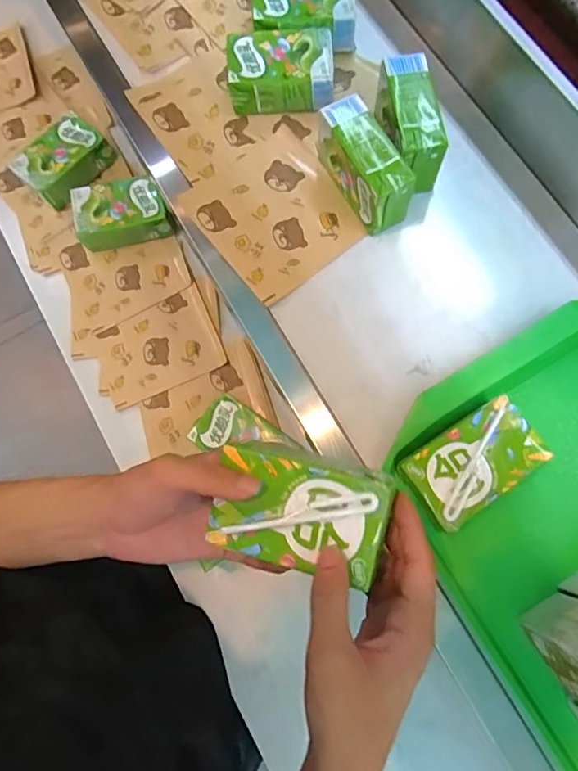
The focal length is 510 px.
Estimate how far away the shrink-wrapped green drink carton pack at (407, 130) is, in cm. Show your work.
Edge pixels: (390, 56), (429, 191)
Actual size ≈ 13.6 cm
Size in pixels = √((429 - 390)² + (191 - 56)²) = 141 px
Depth = focal length × actual size / size in pixels = 510 × 13.6 / 141 = 49.2 cm
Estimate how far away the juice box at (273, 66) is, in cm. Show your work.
Edge pixels: (226, 71), (333, 71)
Actual size ≈ 11.1 cm
Size in pixels = 333 - 226 = 107 px
Depth = focal length × actual size / size in pixels = 510 × 11.1 / 107 = 52.9 cm
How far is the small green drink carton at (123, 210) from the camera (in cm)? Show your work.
Edge pixels: (73, 224), (165, 202)
Actual size ≈ 11.6 cm
Size in pixels = √((165 - 73)² + (224 - 202)²) = 95 px
Depth = focal length × actual size / size in pixels = 510 × 11.6 / 95 = 62.3 cm
